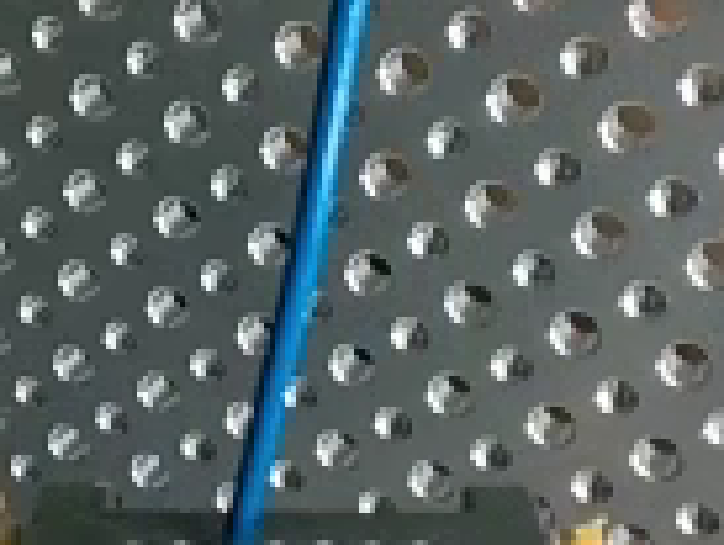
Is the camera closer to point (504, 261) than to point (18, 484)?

Yep.

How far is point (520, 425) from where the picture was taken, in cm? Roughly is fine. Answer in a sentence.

From where the picture was taken, point (520, 425) is about 30 centimeters away.

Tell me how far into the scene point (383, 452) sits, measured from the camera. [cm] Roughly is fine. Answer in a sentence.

The depth at point (383, 452) is 32 centimeters.

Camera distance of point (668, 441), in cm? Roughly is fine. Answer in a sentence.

The depth of point (668, 441) is 30 centimeters.

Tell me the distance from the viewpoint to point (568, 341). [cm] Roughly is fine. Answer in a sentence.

In camera coordinates, point (568, 341) has a depth of 30 centimeters.

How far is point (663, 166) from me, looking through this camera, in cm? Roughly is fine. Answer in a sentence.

In this image, the depth of point (663, 166) is roughly 28 centimeters.

